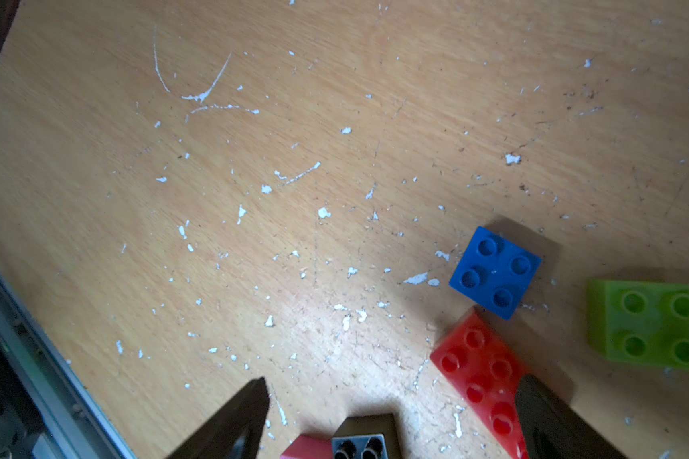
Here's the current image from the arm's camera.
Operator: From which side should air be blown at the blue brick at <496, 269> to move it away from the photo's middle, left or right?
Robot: left
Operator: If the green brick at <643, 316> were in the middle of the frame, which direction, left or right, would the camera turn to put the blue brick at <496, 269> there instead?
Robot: left
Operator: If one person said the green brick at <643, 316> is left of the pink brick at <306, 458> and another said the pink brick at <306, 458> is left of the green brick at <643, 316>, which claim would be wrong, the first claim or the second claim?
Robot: the first claim
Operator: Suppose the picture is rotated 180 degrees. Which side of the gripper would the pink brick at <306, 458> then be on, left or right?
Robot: right
